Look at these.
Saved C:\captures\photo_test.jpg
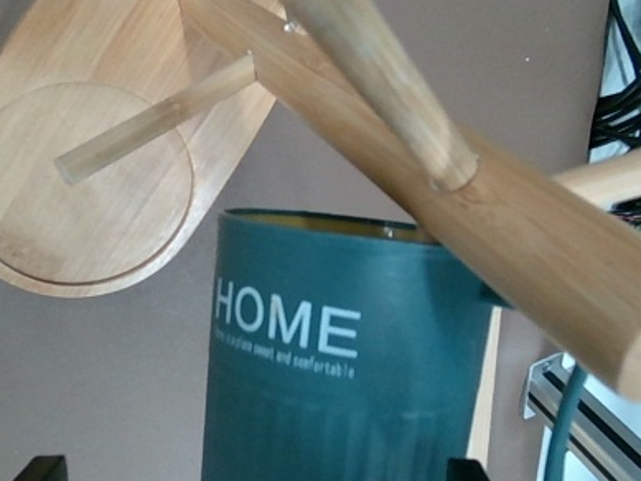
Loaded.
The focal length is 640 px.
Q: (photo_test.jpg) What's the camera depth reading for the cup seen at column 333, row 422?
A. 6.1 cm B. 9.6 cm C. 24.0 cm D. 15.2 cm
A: D
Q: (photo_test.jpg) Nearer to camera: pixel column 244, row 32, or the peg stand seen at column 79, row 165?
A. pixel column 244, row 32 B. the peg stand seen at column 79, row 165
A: B
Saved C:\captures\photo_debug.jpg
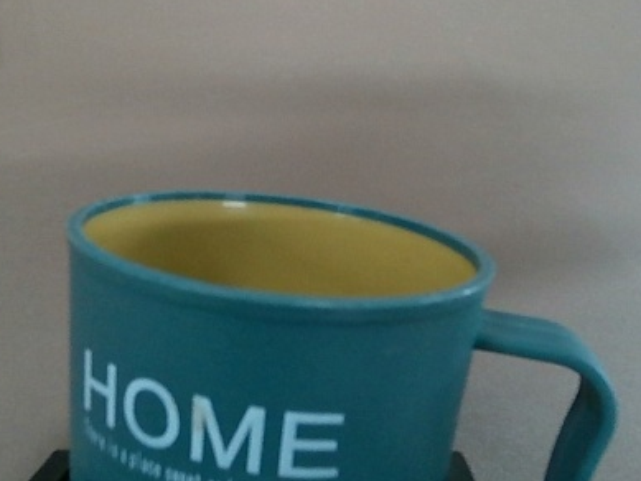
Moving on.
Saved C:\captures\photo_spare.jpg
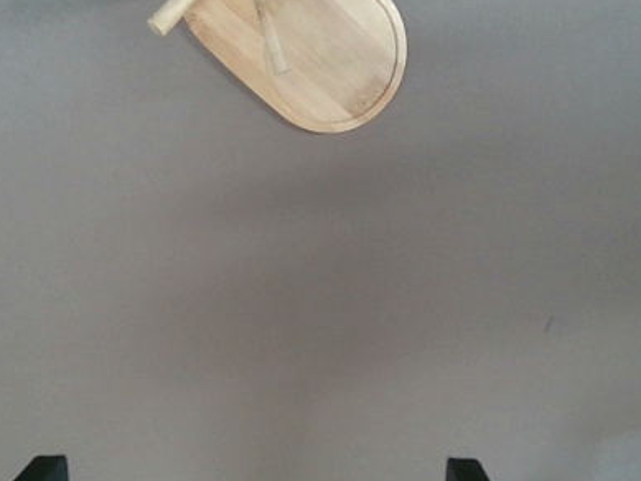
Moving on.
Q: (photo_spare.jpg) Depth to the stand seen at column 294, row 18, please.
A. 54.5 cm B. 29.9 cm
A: A
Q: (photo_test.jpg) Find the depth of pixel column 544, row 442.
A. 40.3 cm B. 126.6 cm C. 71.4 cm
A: C
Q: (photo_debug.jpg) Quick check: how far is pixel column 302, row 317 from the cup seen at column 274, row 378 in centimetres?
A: 1.1 cm
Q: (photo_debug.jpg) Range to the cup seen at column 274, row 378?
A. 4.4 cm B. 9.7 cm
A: B
